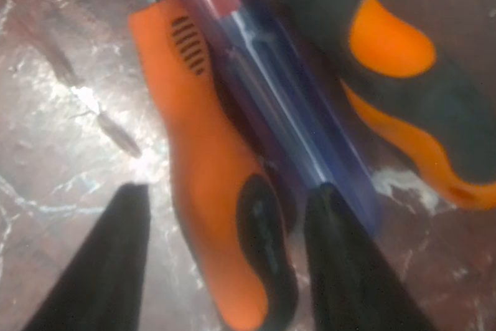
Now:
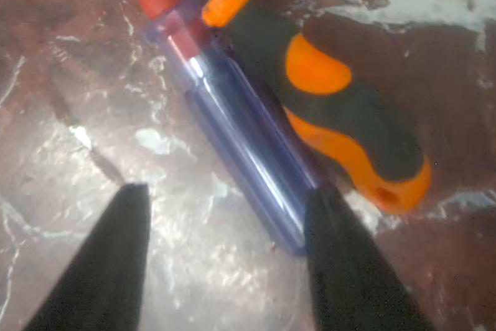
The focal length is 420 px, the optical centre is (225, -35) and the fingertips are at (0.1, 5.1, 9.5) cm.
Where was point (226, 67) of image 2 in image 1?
[273, 28]
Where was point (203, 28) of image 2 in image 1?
out of view
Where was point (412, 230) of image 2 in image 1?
[476, 211]
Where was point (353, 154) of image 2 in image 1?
[427, 149]
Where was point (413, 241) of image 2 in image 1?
[476, 223]
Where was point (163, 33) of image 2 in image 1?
out of view
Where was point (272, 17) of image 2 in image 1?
out of view
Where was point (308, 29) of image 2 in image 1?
out of view
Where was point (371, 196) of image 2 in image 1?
[444, 192]
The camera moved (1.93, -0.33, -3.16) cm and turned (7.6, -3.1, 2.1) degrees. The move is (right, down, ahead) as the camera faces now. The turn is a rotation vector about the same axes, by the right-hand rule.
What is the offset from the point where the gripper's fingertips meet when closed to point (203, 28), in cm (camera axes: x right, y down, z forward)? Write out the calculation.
Match in image 1: out of view, so can't triangulate
Estimated depth ≈ 13.0 cm
Right of the camera ≈ -0.7 cm
Down from the camera ≈ 1.8 cm
Offset = (right, down, depth) - fingertips = (-0.7, 1.8, 13.0) - (0.1, 5.1, 9.5) = (-0.8, -3.3, 3.5) cm
Between the fingers? no
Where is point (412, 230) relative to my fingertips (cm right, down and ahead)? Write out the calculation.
Match in image 1: (476, 211)
Lens distortion: small
Corrected for the turn = (476, 211) rotated by (-7.6, 3.1, -2.1) degrees = (545, 293)
Shift in x = 545 - 412 = 133 px
Pixels from centre = 545 - 225 = 320 px
Depth = (focal length * move right - pixels from centre * move ahead) / shift = (420 * 1.93 - 320 * (-3.16)) / 133 = (810.6 - (-1011.2)) / 133 = 1821.8 / 133 = 13.7 cm
Right of the camera ≈ 6.1 cm
Down from the camera ≈ 8.1 cm
Offset = (right, down, depth) - fingertips = (6.1, 8.1, 13.7) - (0.1, 5.1, 9.5) = (6.0, 3.0, 4.2) cm
Between the fingers? no
